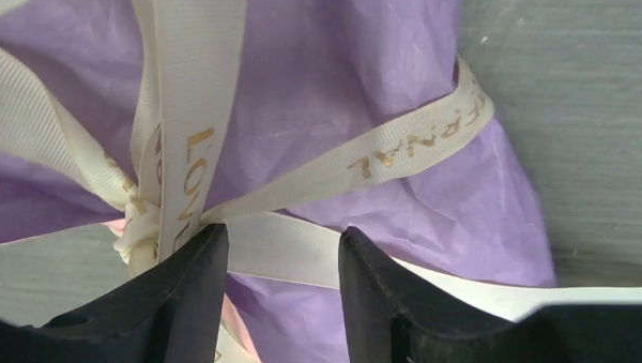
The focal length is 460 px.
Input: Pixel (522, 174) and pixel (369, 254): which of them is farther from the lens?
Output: Pixel (522, 174)
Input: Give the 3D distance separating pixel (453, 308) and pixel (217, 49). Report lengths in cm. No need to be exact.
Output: 8 cm
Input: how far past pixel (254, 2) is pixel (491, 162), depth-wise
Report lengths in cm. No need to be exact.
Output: 3 cm
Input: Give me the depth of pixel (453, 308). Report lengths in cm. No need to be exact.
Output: 8 cm
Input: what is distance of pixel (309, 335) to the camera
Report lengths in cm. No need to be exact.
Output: 20 cm
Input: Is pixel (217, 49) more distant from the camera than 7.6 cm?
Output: Yes
